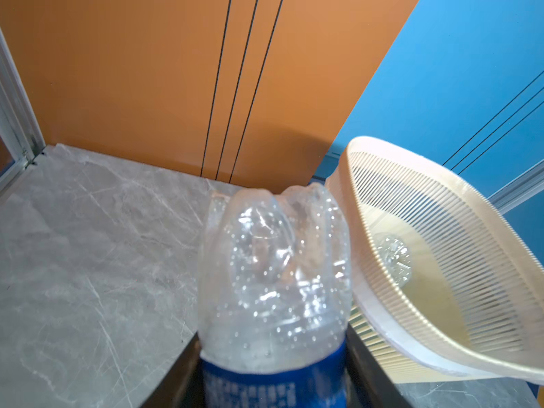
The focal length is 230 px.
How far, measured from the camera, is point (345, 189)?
23.7 centimetres

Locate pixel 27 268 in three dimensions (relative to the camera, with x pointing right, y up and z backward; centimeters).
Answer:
(-36.0, -8.9, -34.7)

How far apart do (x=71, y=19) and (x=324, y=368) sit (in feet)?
1.73

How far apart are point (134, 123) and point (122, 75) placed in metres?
0.09

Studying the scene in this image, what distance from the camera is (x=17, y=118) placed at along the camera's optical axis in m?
0.43

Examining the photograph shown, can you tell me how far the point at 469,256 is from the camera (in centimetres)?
32.1

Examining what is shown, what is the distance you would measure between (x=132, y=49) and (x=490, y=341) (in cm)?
63.8

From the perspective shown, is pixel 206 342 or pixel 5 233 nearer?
pixel 206 342

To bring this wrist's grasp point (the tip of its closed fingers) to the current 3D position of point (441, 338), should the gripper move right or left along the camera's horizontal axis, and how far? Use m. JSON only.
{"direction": "right", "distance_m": 0.112}

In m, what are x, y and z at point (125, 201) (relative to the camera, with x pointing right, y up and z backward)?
(-0.291, 0.005, -0.463)

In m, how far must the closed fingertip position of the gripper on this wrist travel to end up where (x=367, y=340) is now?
0.16

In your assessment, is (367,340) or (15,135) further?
(15,135)

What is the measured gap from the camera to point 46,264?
1.171ft

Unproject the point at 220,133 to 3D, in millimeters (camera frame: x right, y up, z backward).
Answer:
(-112, 145, -503)

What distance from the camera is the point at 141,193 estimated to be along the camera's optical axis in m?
0.49

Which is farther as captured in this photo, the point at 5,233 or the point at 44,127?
the point at 44,127

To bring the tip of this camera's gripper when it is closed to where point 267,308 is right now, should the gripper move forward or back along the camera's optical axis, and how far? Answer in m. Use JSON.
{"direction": "back", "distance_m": 0.028}

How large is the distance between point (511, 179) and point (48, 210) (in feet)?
3.62

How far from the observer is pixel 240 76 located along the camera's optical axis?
0.42m

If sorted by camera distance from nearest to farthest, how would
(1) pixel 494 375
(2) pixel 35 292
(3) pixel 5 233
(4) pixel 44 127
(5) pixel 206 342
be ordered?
(5) pixel 206 342 < (1) pixel 494 375 < (2) pixel 35 292 < (3) pixel 5 233 < (4) pixel 44 127

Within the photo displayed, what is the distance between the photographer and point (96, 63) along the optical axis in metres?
0.39

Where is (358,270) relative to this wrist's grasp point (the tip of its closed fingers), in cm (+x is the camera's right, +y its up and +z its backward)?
(7.2, -0.3, -9.8)

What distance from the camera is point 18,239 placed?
1.196ft

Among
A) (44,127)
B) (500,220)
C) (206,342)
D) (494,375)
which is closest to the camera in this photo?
(206,342)

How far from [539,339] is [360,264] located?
22.1cm

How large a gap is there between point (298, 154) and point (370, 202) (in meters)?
0.22

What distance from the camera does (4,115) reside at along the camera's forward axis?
42.0 cm
